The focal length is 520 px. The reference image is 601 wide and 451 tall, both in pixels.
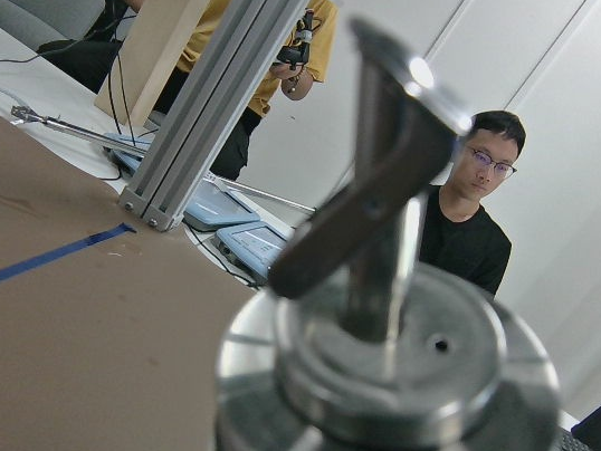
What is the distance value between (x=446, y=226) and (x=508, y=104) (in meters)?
1.033

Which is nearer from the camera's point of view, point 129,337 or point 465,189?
point 129,337

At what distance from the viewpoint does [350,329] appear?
14.1 cm

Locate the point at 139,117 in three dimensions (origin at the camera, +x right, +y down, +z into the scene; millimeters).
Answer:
(-397, -265, 1282)

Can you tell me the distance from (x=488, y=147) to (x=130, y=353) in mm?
1366

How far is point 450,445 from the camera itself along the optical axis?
122 mm

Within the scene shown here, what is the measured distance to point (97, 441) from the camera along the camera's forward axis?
30.4cm

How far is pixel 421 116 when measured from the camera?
0.113m

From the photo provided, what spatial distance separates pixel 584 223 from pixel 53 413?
2.526 metres

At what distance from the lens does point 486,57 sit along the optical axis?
2320 millimetres

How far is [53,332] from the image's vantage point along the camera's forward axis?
36.1cm

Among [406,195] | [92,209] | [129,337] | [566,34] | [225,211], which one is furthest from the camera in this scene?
[566,34]

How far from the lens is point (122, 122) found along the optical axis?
1.246 meters

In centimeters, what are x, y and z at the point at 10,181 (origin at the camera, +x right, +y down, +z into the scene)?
(-28.2, -4.3, 50.6)

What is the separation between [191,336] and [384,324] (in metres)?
0.344

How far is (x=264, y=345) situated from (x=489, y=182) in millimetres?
1506

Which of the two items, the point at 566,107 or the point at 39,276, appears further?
the point at 566,107

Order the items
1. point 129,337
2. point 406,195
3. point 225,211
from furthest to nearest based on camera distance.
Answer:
point 225,211 > point 129,337 > point 406,195

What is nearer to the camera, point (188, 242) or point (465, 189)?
point (188, 242)

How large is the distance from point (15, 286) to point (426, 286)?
0.335 metres

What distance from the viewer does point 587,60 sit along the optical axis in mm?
2252

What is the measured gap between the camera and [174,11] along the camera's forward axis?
1191 millimetres

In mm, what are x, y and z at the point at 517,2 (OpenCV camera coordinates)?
(947, -972, 2265)
